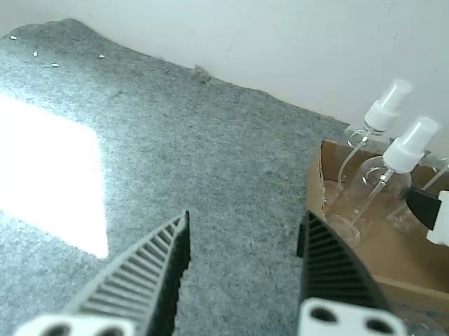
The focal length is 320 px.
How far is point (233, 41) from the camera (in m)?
0.469
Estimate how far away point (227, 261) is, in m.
0.286
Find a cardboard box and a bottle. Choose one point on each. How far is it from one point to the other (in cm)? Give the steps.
Cardboard box: at (409, 267), depth ≈ 31.3 cm
Bottle: at (370, 197), depth ≈ 27.1 cm
Offset in the image plane ≈ 9.3 cm
Depth offset = 31.3 - 27.1 = 4.2 cm
Total distance = √(offset in the image plane² + depth offset²) = √(9.3² + 4.2²) = 10.2 cm
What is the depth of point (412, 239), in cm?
33.7
